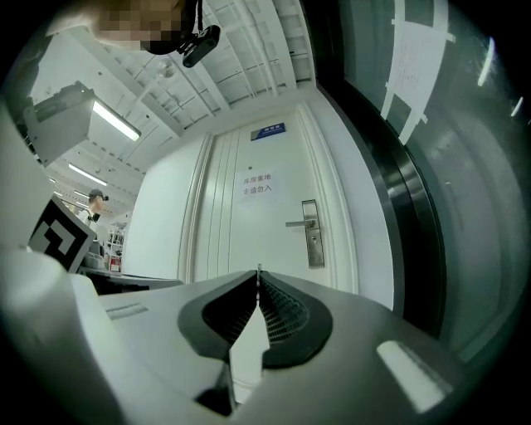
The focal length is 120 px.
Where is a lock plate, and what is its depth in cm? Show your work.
Location: (311, 235)
Opposite edges: (309, 200), (317, 268)
Span in the image = sqrt((317 - 309)^2 + (268 - 200)^2) = 68 px
Real span: about 33.0 cm
Distance = focal length * real span / span in the image = 120 * 33.0 / 68 = 58.2 cm
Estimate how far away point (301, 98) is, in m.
0.90
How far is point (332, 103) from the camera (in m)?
0.71
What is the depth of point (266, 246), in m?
0.63
